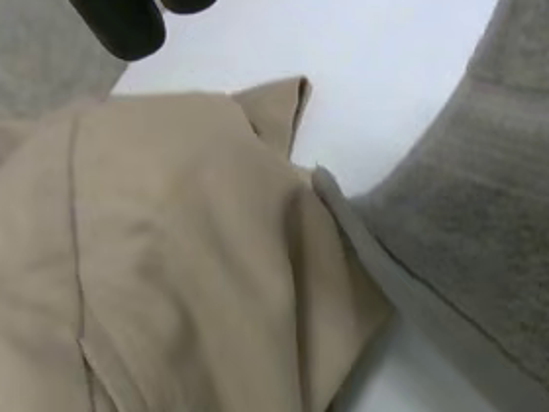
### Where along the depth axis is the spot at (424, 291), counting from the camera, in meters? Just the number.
0.245

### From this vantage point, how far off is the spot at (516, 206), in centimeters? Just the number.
23.6

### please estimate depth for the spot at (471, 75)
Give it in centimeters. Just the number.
28.0

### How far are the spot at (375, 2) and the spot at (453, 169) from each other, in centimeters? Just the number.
13.9

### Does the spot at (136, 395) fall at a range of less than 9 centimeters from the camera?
no

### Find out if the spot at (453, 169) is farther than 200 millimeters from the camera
yes

